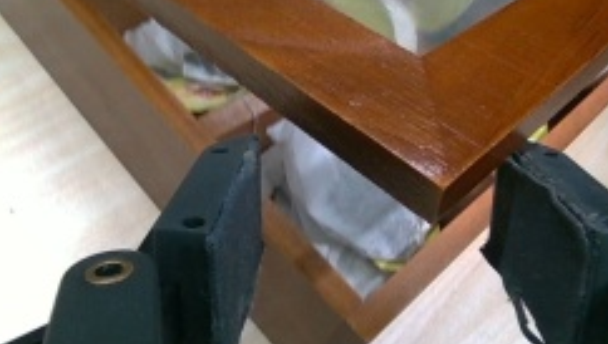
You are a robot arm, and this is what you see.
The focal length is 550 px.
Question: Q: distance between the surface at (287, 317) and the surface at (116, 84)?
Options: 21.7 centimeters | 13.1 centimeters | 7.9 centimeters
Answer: 7.9 centimeters

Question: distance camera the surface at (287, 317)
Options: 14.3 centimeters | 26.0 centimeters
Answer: 14.3 centimeters

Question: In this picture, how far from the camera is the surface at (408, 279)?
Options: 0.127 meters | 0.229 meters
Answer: 0.127 meters

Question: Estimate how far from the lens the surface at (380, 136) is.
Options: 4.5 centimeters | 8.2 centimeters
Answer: 8.2 centimeters

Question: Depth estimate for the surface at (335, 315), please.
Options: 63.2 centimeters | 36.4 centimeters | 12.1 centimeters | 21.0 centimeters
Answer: 12.1 centimeters

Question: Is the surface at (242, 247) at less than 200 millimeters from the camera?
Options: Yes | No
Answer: Yes

